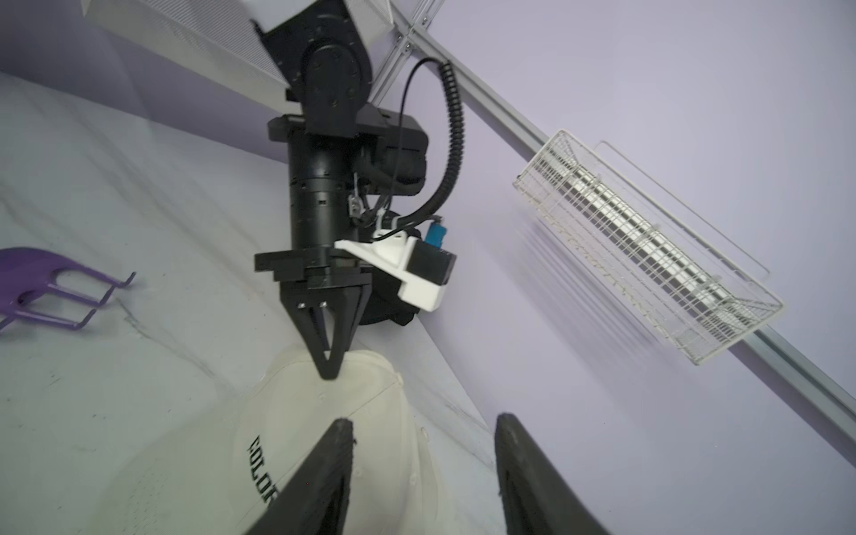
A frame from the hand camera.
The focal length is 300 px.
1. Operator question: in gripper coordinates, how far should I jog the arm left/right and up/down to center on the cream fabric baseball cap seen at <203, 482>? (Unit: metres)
Left: 0.183m, then down: 0.176m.
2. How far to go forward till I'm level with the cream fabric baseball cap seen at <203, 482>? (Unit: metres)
~0.082m.
